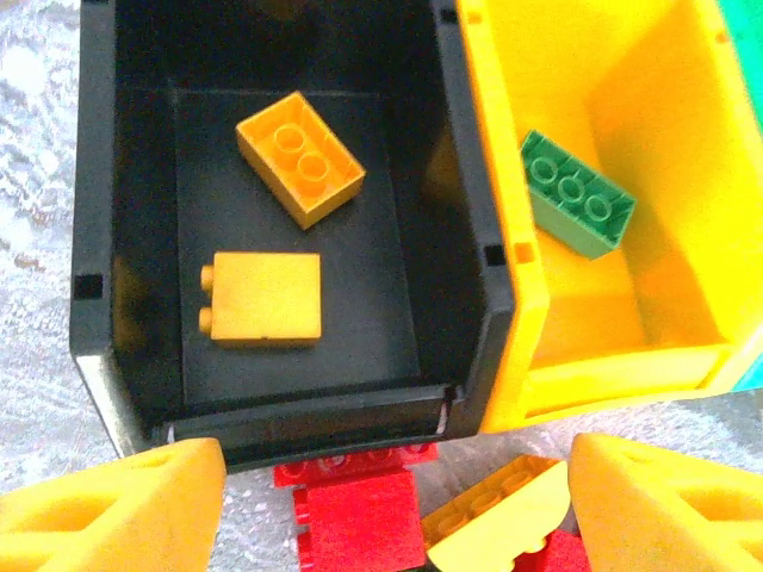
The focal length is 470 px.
In the wrist-mounted camera's frame, is an up or a down shift needed to point at the black bin at column 132, row 299?
Answer:
up
left or right to line up w/ the yellow-orange bin at column 715, row 238?
Answer:
right
Tell me how much farther the gripper must advance to line up with the yellow-orange bin at column 715, row 238. No need to be exact.
Answer:
about 119 millimetres
